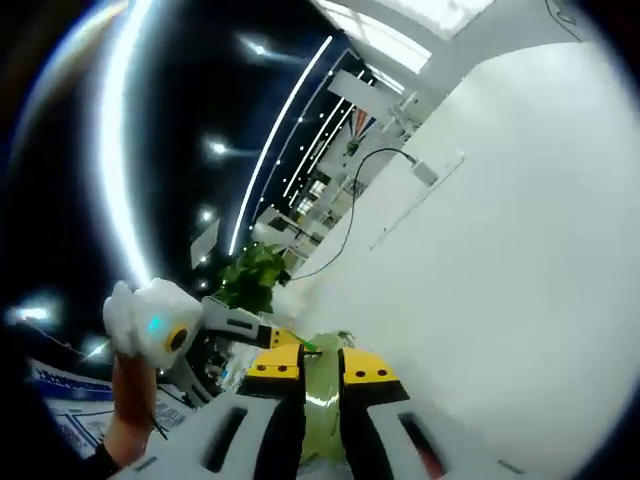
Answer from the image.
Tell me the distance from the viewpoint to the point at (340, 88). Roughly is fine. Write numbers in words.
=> Four hundred thirty-nine centimetres
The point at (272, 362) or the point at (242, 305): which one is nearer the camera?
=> The point at (272, 362)
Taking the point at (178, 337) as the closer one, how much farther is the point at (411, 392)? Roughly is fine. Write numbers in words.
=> Three centimetres
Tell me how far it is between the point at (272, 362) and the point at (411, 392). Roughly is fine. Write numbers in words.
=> Fifteen centimetres
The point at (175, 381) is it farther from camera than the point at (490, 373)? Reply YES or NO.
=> YES
